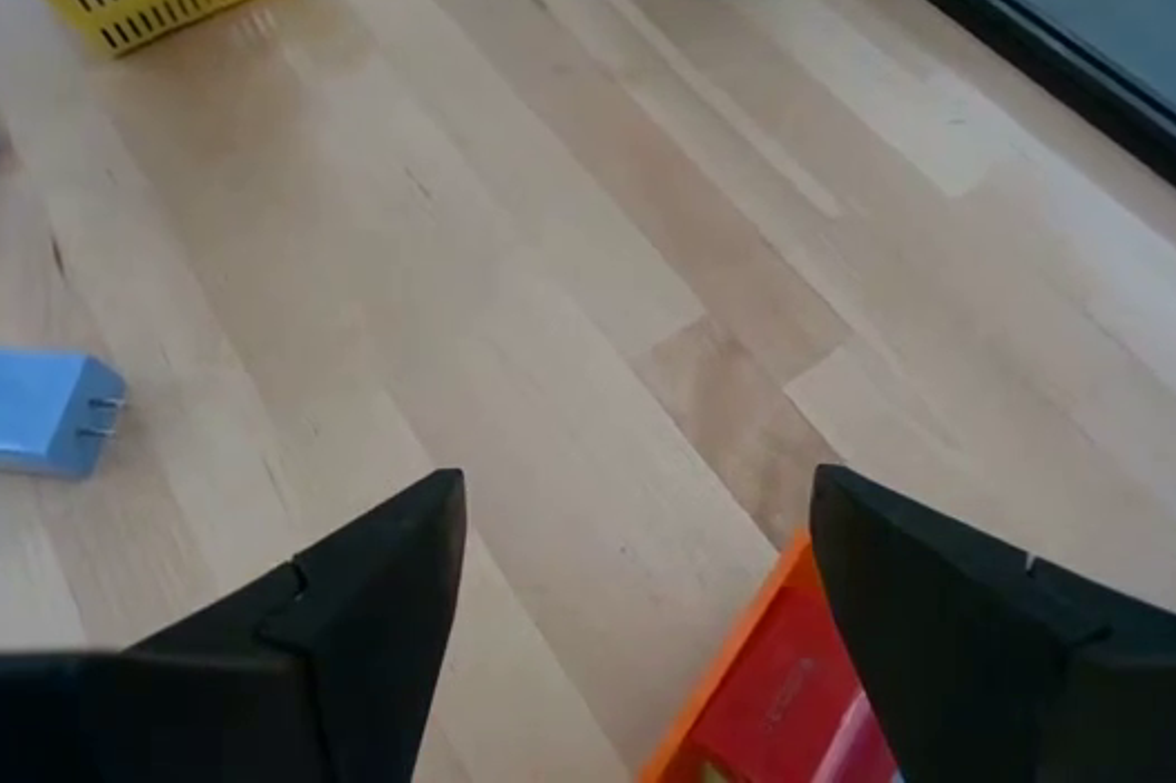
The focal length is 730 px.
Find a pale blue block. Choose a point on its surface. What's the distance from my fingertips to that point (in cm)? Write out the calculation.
Where the fingertips would meet: at (647, 503), depth ≈ 10.9 cm
Pale blue block: at (23, 407), depth ≈ 27.8 cm
Forward = object depth - fingertip depth = 27.8 - 10.9 = 16.9 cm
Right of the fingertips ≈ -22.5 cm
Down from the fingertips ≈ -0.8 cm
Straight-line distance = √(forward² + right² + down²) = √(16.9² + (-22.5)² + (-0.8)²) = 28.2 cm
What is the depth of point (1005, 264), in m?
0.342
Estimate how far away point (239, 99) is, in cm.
38.7
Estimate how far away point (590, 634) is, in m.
0.270
